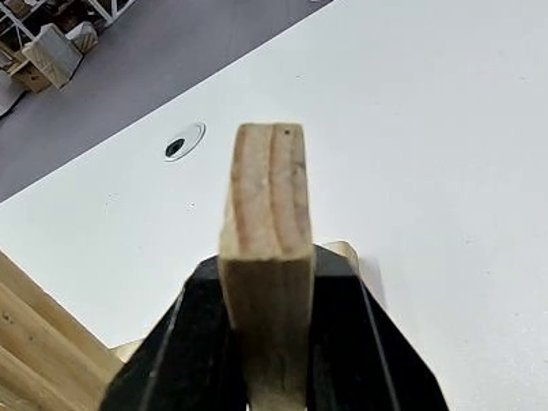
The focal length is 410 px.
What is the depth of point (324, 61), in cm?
38.1
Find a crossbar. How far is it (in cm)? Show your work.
Position in the image: (267, 207)
Edges: (229, 317), (310, 317)
Apparent span = 310 − 229 = 81 px
Real span ≈ 1.3 cm
Depth = focal length × real span / apparent span = 410 × 1.3 / 81 = 6.6 cm
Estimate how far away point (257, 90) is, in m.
0.418
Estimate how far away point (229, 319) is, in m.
0.066
